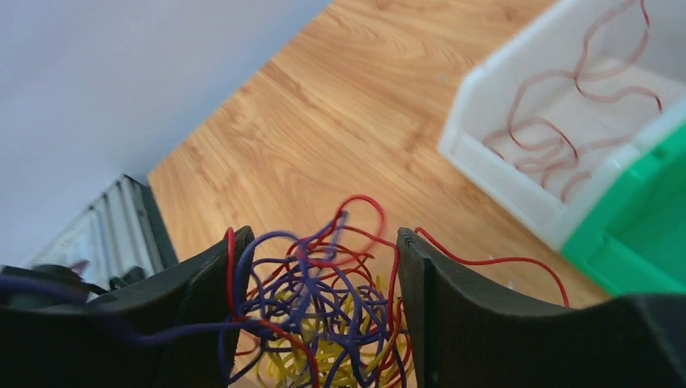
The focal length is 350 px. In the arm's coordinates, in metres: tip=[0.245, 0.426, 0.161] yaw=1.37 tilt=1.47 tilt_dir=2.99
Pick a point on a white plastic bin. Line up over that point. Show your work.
White plastic bin: pixel (613, 131)
Spot straight below the gripper: (415, 319)
Offset right in the picture ≈ 0.172 m
Offset up in the picture ≈ 0.122 m
Picture right, in the arm's axes = (cos(yaw), sin(yaw)) = (cos(1.37), sin(1.37)) = (0.199, 0.980)
Picture up, in the arm's axes = (-sin(yaw), cos(yaw)) = (-0.980, 0.199)
Move = offset right * picture right + offset up * picture up = 0.172 * (0.199, 0.980) + 0.122 * (-0.980, 0.199) = (-0.085, 0.193) m
Goal = tip + move = (0.245, 0.426) + (-0.085, 0.193) = (0.160, 0.619) m
Distance to move = sqrt((-0.085)^2 + 0.193^2) = 0.211 m
Already lined up (within 0.02 m)? 0.211 >= 0.02, so no
